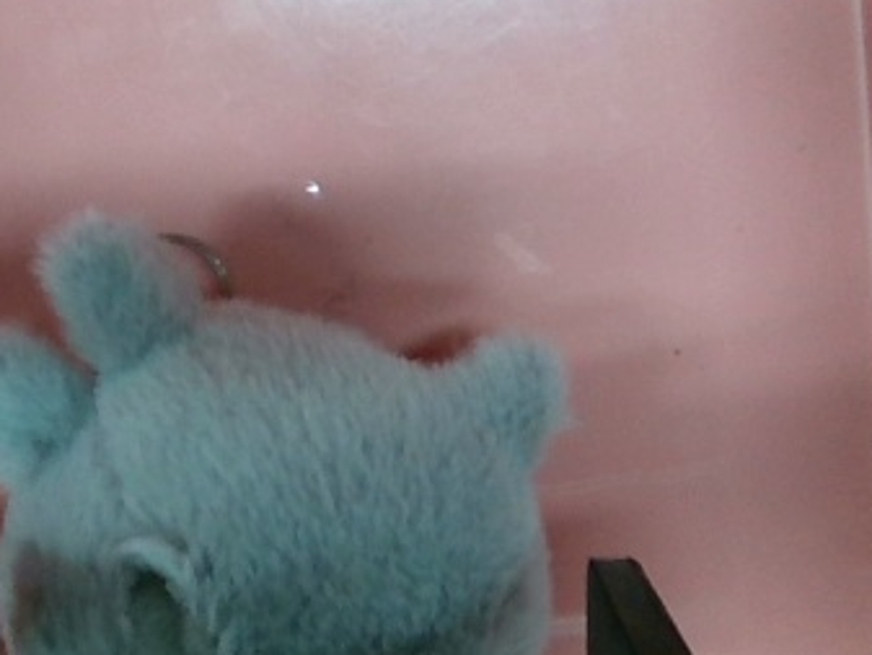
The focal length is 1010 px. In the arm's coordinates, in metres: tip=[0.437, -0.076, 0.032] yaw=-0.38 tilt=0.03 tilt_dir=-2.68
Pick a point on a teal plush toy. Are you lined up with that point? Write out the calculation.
Teal plush toy: pixel (267, 560)
Going straight down, the gripper lands at: (291, 581)
Gap right in the image ≈ -0.001 m
Gap up in the image ≈ 0.018 m
Image right, in the arm's axes = (cos(yaw), sin(yaw)) = (cos(-0.38), sin(-0.38)) = (0.929, -0.371)
Image up, in the arm's axes = (-sin(yaw), cos(yaw)) = (0.371, 0.929)
Move = gap right × image right + gap up × image up = -0.001 × (0.929, -0.371) + 0.018 × (0.371, 0.929) = (0.006, 0.017) m
New position = tip + move = (0.437, -0.076) + (0.006, 0.017) = (0.443, -0.059) m
Distance to move = √(0.006² + 0.017²) = 0.018 m
Lined up (within 0.02 m)? 0.018 < 0.02, so yes
